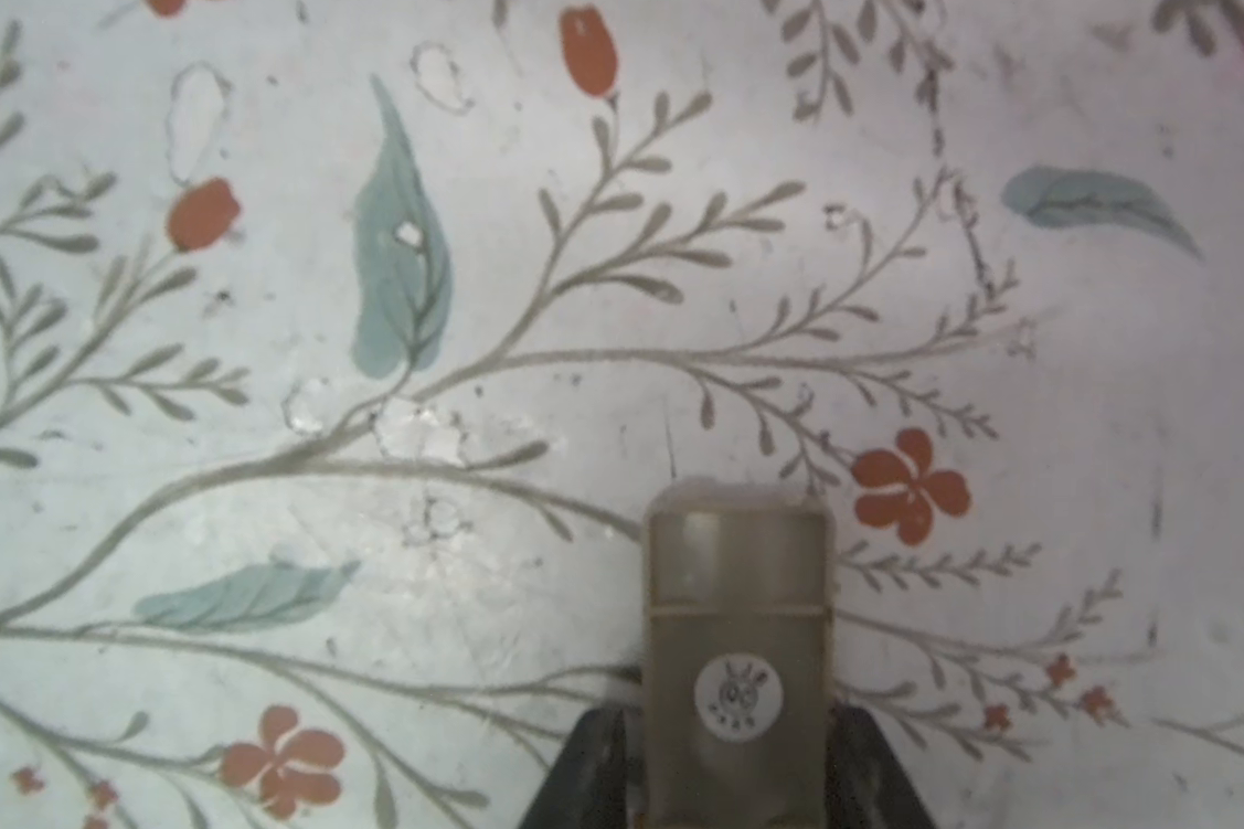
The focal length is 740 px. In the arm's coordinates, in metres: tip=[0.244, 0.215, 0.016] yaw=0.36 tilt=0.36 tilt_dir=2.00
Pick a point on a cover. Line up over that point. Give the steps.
Cover: at (736, 691)
Spot straight below the gripper: (718, 749)
Error right in the image ≈ 0.002 m
Error up in the image ≈ 0.011 m
Image right, in the arm's axes = (cos(yaw), sin(yaw)) = (cos(0.36), sin(0.36)) = (0.936, 0.352)
Image up, in the arm's axes = (-sin(yaw), cos(yaw)) = (-0.352, 0.936)
Move = error right · image right + error up · image up = 0.002 · (0.936, 0.352) + 0.011 · (-0.352, 0.936) = (-0.002, 0.011) m
New position = tip + move = (0.244, 0.215) + (-0.002, 0.011) = (0.242, 0.226) m
Length of the move = √((-0.002)² + 0.011²) = 0.011 m
Lined up before moving (within 0.02 m)? 0.011 < 0.02, so yes
